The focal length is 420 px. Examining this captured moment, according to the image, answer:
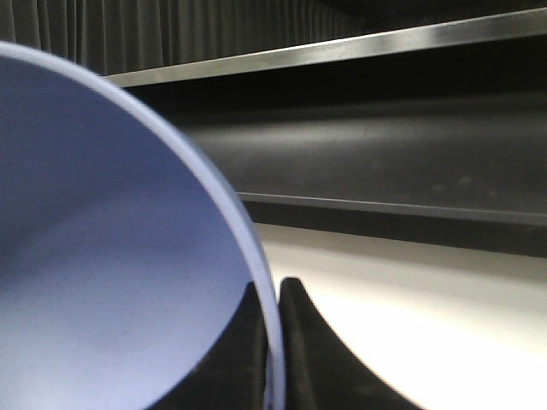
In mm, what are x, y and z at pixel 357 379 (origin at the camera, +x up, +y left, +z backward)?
(-30, -13, -69)

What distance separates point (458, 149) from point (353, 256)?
0.428ft

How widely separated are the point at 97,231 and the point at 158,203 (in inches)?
1.08

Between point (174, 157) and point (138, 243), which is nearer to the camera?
point (174, 157)

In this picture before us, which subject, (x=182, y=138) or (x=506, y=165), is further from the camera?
(x=506, y=165)

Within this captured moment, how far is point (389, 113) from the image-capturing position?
1.068ft

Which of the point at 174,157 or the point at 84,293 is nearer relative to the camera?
the point at 174,157

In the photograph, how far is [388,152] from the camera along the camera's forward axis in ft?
1.051

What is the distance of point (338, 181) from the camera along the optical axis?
33.1cm

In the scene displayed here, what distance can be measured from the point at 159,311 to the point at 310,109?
0.837ft

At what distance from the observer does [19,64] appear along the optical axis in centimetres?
10.5

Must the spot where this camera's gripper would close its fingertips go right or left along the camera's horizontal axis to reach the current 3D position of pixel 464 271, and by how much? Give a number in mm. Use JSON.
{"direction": "right", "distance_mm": 143}

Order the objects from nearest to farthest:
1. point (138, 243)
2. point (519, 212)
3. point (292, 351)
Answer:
point (292, 351), point (138, 243), point (519, 212)

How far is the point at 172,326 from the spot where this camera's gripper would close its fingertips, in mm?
49

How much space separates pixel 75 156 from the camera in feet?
0.443

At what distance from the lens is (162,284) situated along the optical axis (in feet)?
0.482

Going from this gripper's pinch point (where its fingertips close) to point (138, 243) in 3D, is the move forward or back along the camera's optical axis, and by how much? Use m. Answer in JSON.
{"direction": "forward", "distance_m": 0.030}

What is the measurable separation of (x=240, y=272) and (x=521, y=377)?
0.876 feet

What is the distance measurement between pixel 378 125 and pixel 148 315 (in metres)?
0.240

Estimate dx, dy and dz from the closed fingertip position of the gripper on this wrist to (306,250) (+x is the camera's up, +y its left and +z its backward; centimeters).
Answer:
(-2.0, -2.8, -28.3)

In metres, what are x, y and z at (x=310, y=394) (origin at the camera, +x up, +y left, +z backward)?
(-0.030, -0.005, -0.065)

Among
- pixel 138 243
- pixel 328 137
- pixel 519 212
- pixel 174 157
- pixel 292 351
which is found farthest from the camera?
pixel 328 137

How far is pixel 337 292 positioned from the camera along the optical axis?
0.380 meters

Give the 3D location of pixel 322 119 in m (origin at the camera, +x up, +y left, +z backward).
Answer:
(0.066, -0.039, -0.358)

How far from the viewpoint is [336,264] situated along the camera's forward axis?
382 millimetres

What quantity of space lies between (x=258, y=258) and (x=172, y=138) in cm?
3.3

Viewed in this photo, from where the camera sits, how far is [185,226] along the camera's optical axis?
140 millimetres
